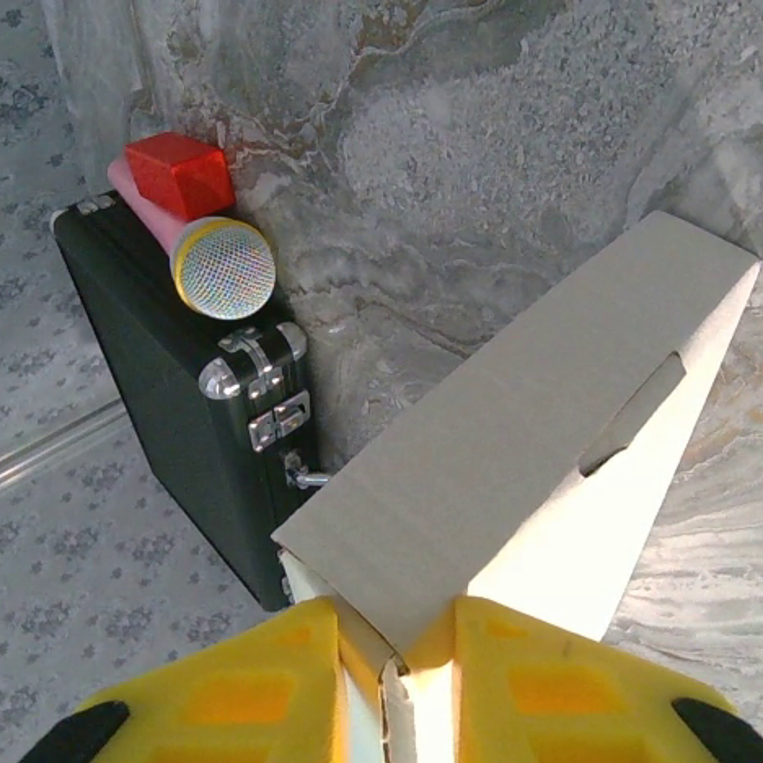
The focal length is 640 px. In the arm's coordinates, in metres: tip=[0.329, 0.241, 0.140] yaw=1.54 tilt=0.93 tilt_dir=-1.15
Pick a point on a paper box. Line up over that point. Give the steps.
Paper box: pixel (514, 489)
Spot straight below the gripper: (548, 508)
Error right in the image: about -0.003 m
Error up in the image: about 0.007 m
Image right, in the arm's axes = (cos(yaw), sin(yaw)) = (cos(1.54), sin(1.54)) = (0.031, 1.000)
Image up, in the arm's axes = (-sin(yaw), cos(yaw)) = (-1.000, 0.031)
Move = error right * image right + error up * image up = -0.003 * (0.031, 1.000) + 0.007 * (-1.000, 0.031) = (-0.007, -0.003) m
Target = tip + move = (0.329, 0.241) + (-0.007, -0.003) = (0.322, 0.238) m
Distance to move = sqrt((-0.007)^2 + (-0.003)^2) = 0.008 m
Already lined up (within 0.02 m)? 0.008 < 0.02, so yes
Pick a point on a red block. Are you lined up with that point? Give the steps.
Red block: pixel (181, 172)
Spot straight below the gripper: (548, 508)
Error right in the image: about -0.267 m
Error up in the image: about -0.056 m, after correcting for the viewing angle (in raw pixels, the point is above the landing spot)
Image right, in the arm's axes = (cos(yaw), sin(yaw)) = (cos(1.54), sin(1.54)) = (0.031, 1.000)
Image up, in the arm's axes = (-sin(yaw), cos(yaw)) = (-1.000, 0.031)
Move = error right * image right + error up * image up = -0.267 * (0.031, 1.000) + (-0.056) * (-1.000, 0.031) = (0.048, -0.269) m
Target = tip + move = (0.329, 0.241) + (0.048, -0.269) = (0.377, -0.028) m
Distance to move = sqrt(0.048^2 + (-0.269)^2) = 0.273 m
Lined up (within 0.02 m)? 0.273 >= 0.02, so no
